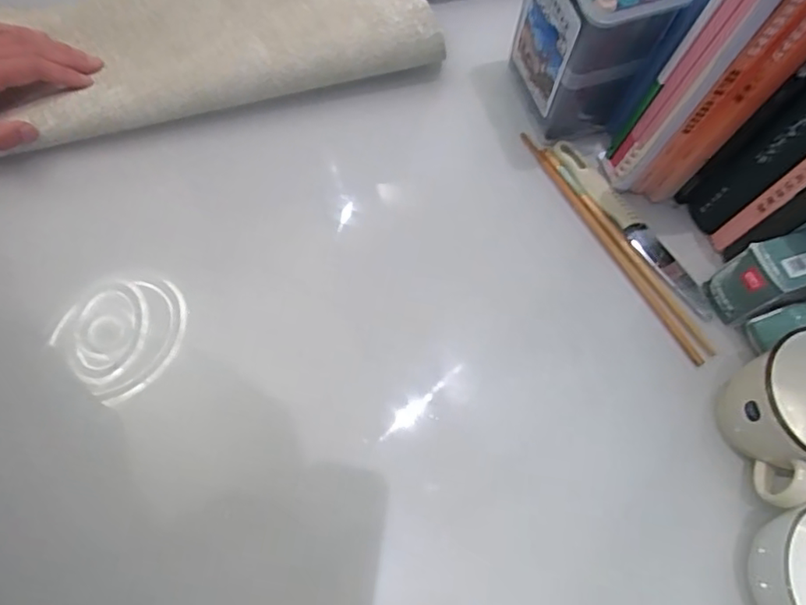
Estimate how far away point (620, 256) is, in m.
0.515
